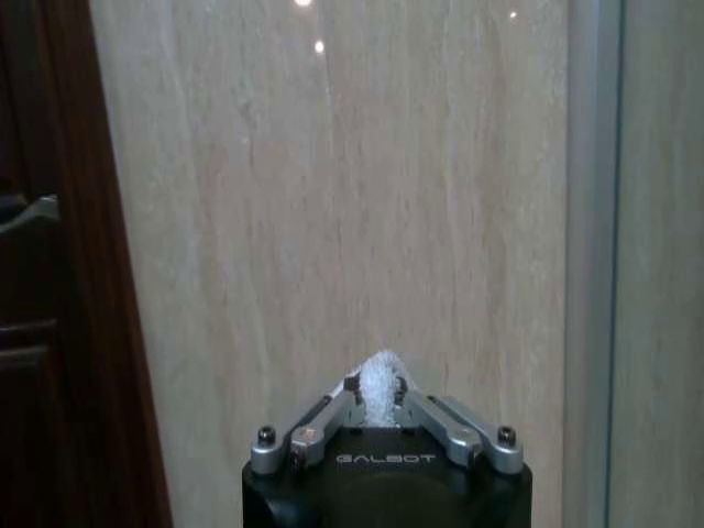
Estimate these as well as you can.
Is point (451, 144) in excess of 600 mm from the lens? Answer yes or no.
no

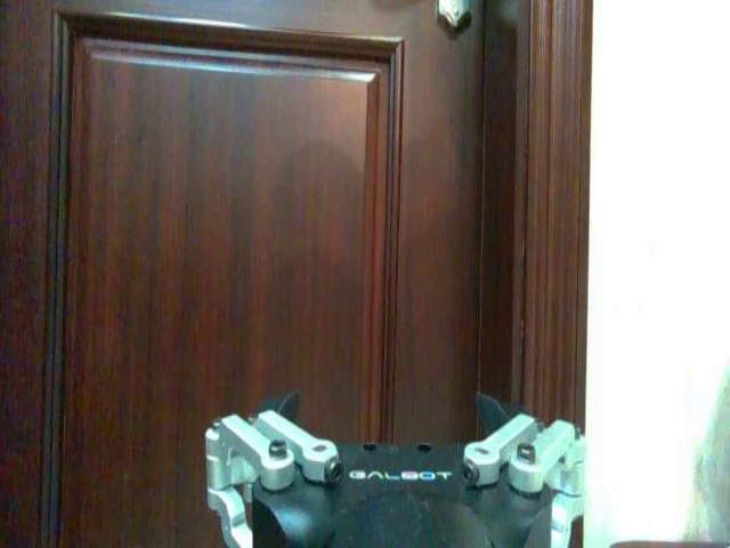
Is point (536, 330) in excess of 200 mm from the lens? Answer yes or no.
yes

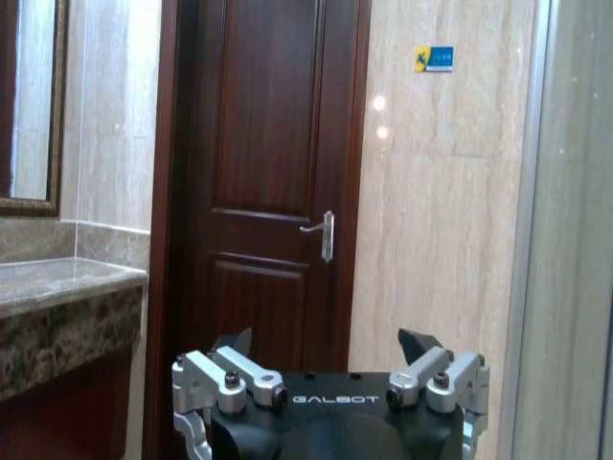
Is point (308, 171) in excess of 2000 mm from the lens? Answer yes or no.
no

